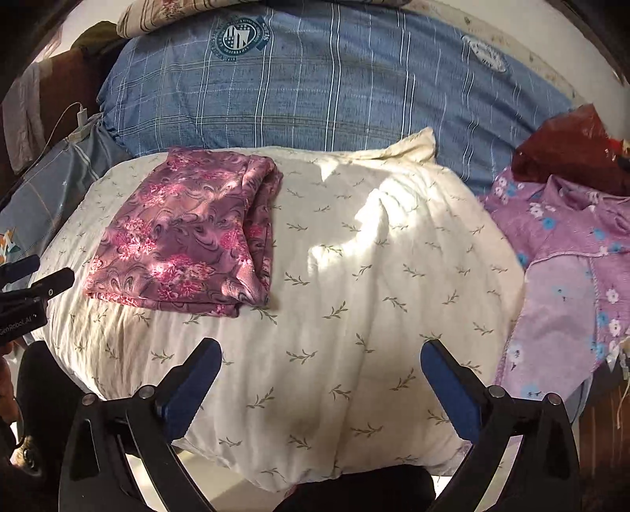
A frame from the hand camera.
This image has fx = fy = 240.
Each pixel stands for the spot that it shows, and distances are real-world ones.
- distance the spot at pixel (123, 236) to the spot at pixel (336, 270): 0.25 m
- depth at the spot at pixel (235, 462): 0.15 m
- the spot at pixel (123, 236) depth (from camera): 0.21 m
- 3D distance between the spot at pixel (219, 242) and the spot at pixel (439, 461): 0.31 m
